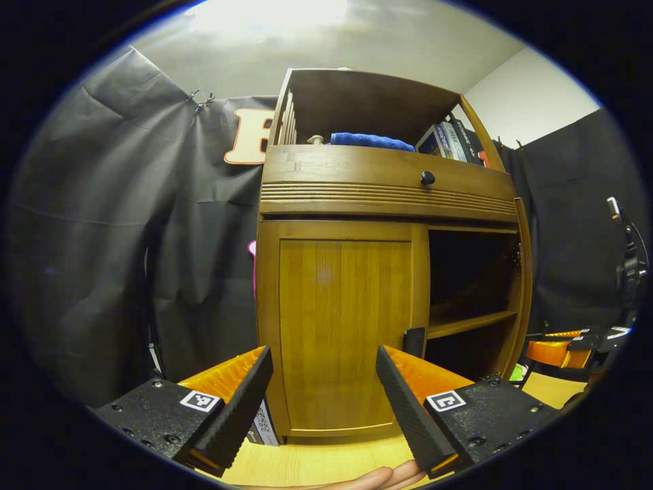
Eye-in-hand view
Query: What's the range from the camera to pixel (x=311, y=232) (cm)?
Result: 31.9
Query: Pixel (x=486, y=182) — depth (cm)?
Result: 35.4
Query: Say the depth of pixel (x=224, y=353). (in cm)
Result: 61.0
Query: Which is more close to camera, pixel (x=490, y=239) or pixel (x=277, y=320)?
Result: pixel (x=277, y=320)
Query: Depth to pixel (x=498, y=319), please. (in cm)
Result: 34.0
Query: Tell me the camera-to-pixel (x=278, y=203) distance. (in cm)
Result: 31.8
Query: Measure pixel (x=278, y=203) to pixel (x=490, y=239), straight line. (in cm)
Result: 52.0
